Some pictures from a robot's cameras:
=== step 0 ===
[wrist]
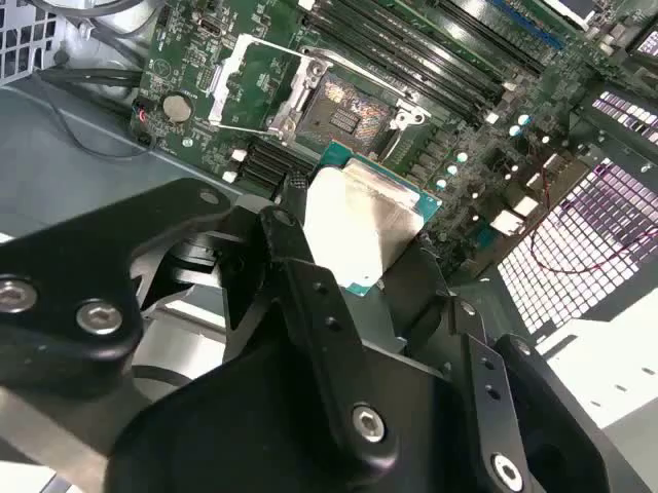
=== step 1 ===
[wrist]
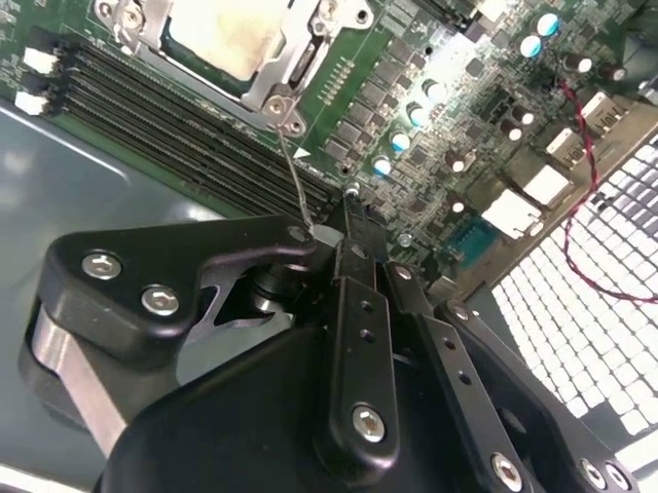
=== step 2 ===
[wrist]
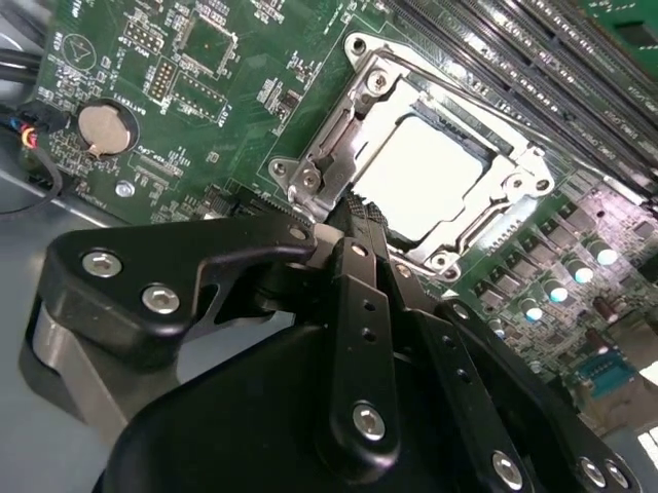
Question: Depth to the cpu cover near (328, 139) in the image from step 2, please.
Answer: It's roughly 157 millimeters from the lens.

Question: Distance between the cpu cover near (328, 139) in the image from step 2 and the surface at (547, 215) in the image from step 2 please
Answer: 101 millimeters

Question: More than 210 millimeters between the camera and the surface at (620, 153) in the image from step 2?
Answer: no

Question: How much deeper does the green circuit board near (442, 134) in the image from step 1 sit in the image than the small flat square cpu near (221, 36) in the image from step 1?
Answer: The gap is 26 millimeters.

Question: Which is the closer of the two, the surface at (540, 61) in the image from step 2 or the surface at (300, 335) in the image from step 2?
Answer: The surface at (300, 335) in the image from step 2.

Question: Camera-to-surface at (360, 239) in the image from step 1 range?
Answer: Around 132 millimeters.

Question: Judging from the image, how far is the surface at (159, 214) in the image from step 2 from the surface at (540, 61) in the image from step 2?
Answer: Looks like 165 millimeters.

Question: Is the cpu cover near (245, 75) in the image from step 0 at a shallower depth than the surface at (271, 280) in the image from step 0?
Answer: no

